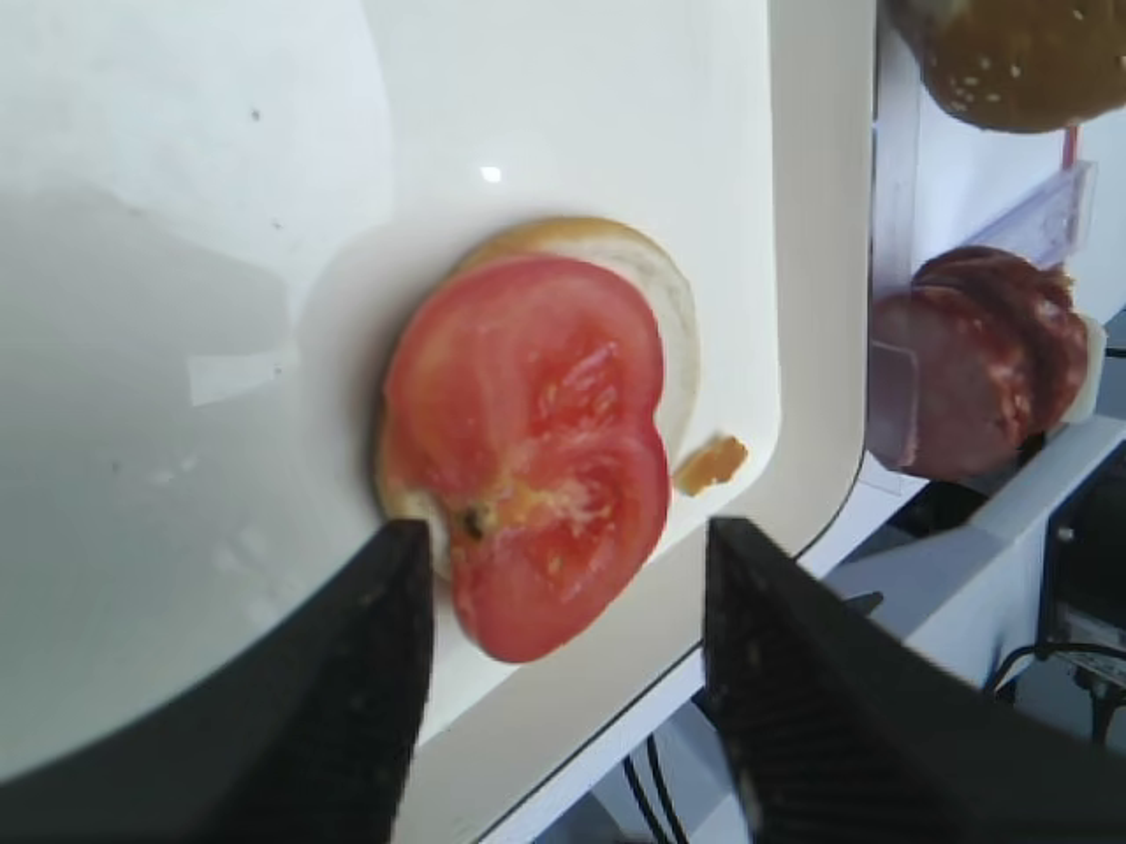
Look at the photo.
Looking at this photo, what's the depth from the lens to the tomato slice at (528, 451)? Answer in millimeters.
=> 162 millimeters.
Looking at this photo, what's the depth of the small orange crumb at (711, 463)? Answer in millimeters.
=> 247 millimeters.
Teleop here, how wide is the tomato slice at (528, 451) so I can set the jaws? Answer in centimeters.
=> 5.9 centimeters wide.
